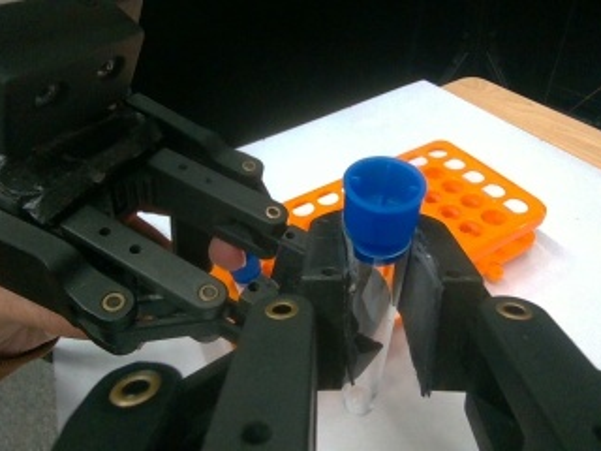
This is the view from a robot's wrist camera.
**Answer this for the image: point (590,288) closer to the camera than the blue cap at (384,205)?**
No

**Estimate depth: point (444,202).**
30.6 cm

**Tell me if point (600,286) is nearer to the camera than 10 cm.**
No

**What distance is point (111,243) from the camera at?**
11.7 cm

**What's nearer the camera in this picture, point (506,305) or point (523,190)?**
Point (506,305)

